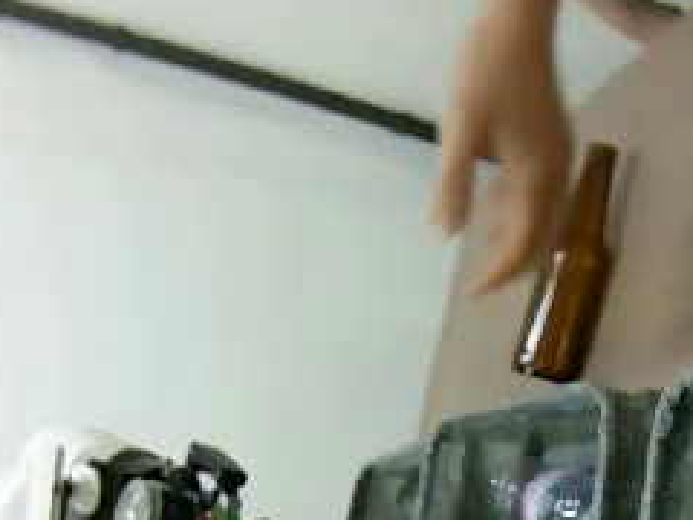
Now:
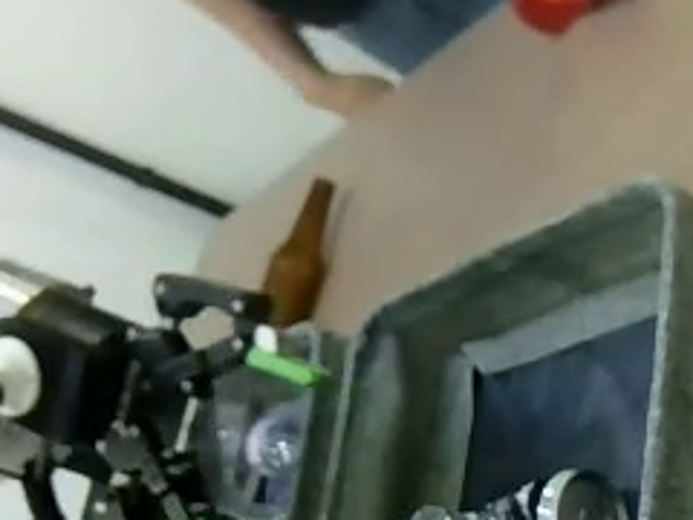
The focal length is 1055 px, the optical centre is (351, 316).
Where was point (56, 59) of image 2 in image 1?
[289, 5]
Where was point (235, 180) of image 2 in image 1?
hidden
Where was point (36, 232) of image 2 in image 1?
[287, 197]
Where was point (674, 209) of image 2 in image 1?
out of view
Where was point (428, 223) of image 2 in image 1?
out of view
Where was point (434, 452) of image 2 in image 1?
out of view
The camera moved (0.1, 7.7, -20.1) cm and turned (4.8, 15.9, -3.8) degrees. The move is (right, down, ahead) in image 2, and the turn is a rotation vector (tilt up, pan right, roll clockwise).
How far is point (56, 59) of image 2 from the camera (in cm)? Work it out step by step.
Match in image 1: (289, 5)
Lens distortion: too large to triangulate
Estimated depth: about 185.5 cm
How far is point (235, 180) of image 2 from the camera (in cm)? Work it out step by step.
Match in image 1: hidden, so can't triangulate
Estimated depth: about 204.4 cm
